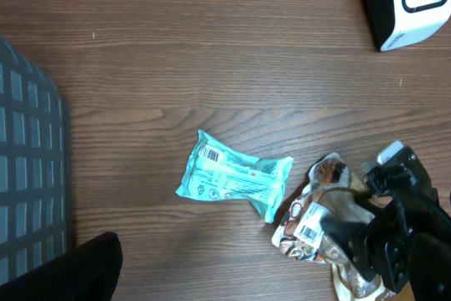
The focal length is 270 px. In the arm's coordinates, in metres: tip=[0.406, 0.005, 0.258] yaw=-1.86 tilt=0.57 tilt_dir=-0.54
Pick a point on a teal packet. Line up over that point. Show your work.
Teal packet: at (227, 175)
Going straight down, the gripper lands at: (228, 198)
Gap right in the picture ~ -0.002 m
Gap up in the picture ~ 0.028 m
Picture right, in the arm's axes = (cos(yaw), sin(yaw)) = (cos(-1.86), sin(-1.86)) = (-0.285, -0.958)
Picture up, in the arm's axes = (-sin(yaw), cos(yaw)) = (0.958, -0.285)
Move = gap right * picture right + gap up * picture up = -0.002 * (-0.285, -0.958) + 0.028 * (0.958, -0.285) = (0.027, -0.006) m
New position = tip + move = (0.406, 0.005) + (0.027, -0.006) = (0.433, -0.001) m
Length of the move = sqrt(0.027**2 + (-0.006)**2) = 0.028 m
Lined up before the move (within 0.02 m)? 0.028 >= 0.02, so no
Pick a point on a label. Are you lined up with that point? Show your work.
Label: at (308, 233)
Going straight down, the gripper lands at: (228, 198)
Gap right in the picture ~ 0.100 m
Gap up in the picture ~ -0.043 m
Picture right, in the arm's axes = (cos(yaw), sin(yaw)) = (cos(-1.86), sin(-1.86)) = (-0.285, -0.958)
Picture up, in the arm's axes = (-sin(yaw), cos(yaw)) = (0.958, -0.285)
Move = gap right * picture right + gap up * picture up = 0.100 * (-0.285, -0.958) + (-0.043) * (0.958, -0.285) = (-0.070, -0.084) m
New position = tip + move = (0.406, 0.005) + (-0.070, -0.084) = (0.336, -0.079) m
Length of the move = sqrt((-0.070)**2 + (-0.084)**2) = 0.109 m
Lined up (within 0.02 m)? 0.109 >= 0.02, so no
